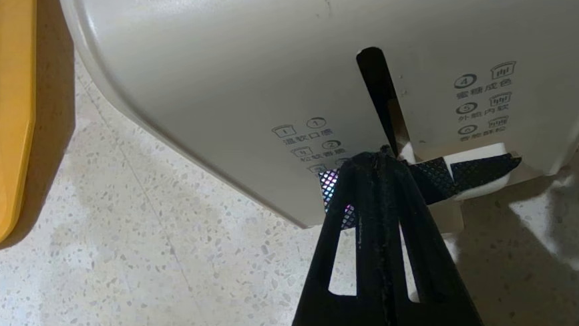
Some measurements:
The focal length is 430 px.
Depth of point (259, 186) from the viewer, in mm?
approximately 146mm
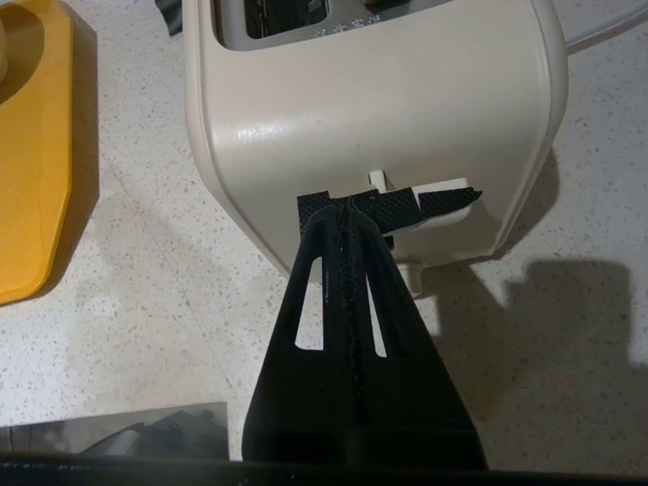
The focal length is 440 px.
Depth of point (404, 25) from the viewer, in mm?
approximately 136mm
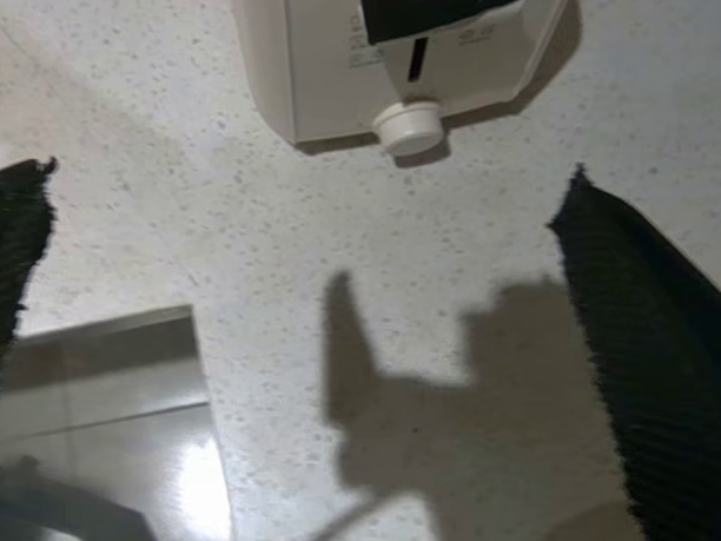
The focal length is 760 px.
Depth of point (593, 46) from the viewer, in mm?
approximately 427mm
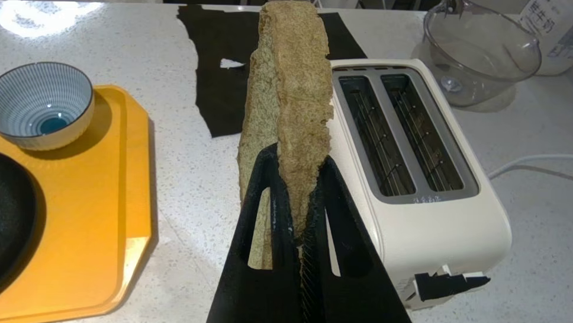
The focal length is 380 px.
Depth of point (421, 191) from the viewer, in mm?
approximately 305mm
